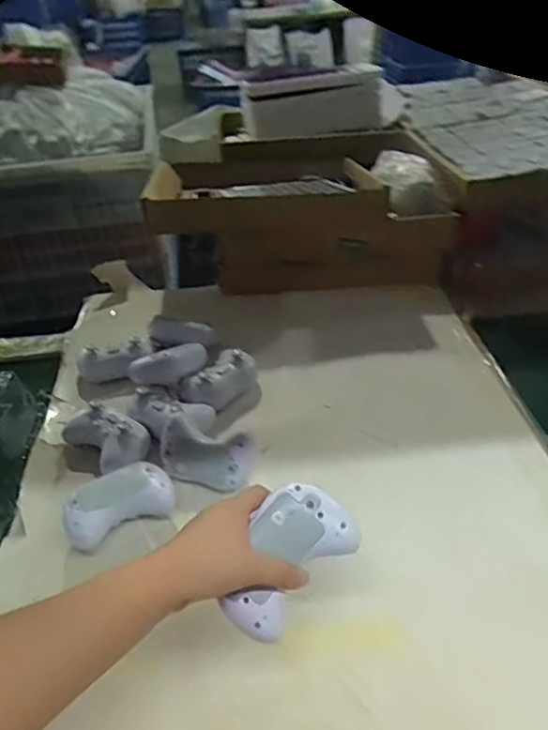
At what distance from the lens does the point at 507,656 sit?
0.500 metres

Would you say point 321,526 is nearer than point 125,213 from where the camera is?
Yes

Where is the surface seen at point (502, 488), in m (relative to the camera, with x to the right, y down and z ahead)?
(0.256, 0.138, 0.652)

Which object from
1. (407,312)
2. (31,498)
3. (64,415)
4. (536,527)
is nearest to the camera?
(536,527)

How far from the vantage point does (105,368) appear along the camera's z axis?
2.724ft

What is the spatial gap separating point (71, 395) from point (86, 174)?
854mm

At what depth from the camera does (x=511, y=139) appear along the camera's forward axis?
3.398 feet

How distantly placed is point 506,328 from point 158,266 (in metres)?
1.078

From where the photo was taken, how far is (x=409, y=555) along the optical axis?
1.953 ft

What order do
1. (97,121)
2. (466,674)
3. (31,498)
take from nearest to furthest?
(466,674)
(31,498)
(97,121)

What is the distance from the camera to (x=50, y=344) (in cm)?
93.1

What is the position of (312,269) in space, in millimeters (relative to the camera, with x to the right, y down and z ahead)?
(65, -159, 972)

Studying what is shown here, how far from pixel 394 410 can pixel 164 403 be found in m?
0.322

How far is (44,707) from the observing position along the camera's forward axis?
309 millimetres

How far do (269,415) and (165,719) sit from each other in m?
0.389

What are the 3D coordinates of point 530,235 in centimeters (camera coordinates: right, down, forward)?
(41.0, -20.8, 93.1)

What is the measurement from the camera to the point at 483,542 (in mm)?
602

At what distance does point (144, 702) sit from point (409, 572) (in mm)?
271

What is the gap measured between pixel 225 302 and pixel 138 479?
1.484 ft

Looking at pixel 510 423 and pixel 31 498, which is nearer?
pixel 31 498

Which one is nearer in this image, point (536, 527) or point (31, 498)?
point (536, 527)

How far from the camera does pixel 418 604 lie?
55.1 centimetres

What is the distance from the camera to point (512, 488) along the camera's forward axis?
2.129 feet
